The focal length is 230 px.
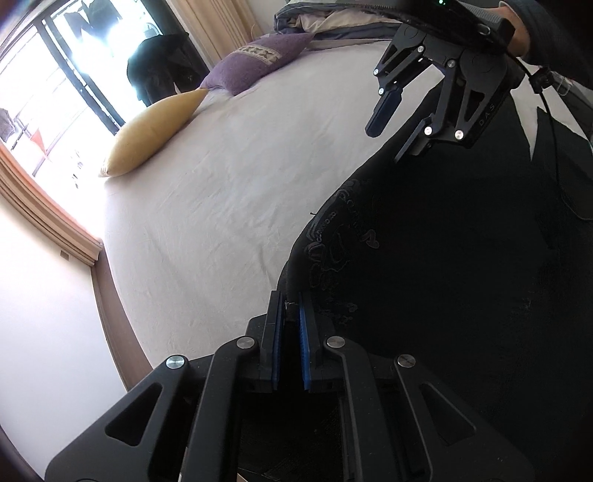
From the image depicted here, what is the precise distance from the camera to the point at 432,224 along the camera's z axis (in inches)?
8.10

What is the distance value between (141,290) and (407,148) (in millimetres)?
418

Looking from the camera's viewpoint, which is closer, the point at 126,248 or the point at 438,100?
the point at 438,100

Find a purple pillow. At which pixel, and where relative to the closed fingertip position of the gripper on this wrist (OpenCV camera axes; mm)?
(256, 62), offset (-151, -775, 608)

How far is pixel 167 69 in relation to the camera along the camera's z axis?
1332 millimetres

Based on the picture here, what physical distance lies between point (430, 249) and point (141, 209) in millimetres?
563

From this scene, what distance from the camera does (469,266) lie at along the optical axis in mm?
178

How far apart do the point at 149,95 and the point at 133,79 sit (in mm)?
262

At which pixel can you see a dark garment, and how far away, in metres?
(162, 66), 1.275 metres

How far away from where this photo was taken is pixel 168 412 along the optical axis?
0.043 meters

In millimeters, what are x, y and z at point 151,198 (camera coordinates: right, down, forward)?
(-334, -99, 464)

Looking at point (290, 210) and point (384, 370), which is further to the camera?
point (290, 210)

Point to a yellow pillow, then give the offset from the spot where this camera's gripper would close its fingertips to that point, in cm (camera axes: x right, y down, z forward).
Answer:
(152, 134), offset (-46.6, -38.7, 46.7)

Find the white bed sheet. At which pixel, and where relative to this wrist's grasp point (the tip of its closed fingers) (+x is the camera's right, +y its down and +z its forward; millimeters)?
(222, 193), offset (-121, -115, 246)

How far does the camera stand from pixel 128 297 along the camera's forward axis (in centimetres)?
31.8

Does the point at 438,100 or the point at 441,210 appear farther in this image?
the point at 441,210

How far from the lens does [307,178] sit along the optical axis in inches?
13.05

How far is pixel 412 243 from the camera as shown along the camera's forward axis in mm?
202

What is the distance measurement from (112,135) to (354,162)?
2790 mm

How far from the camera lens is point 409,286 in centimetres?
18.5

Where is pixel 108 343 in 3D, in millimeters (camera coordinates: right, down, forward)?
(-1270, 715, 1076)
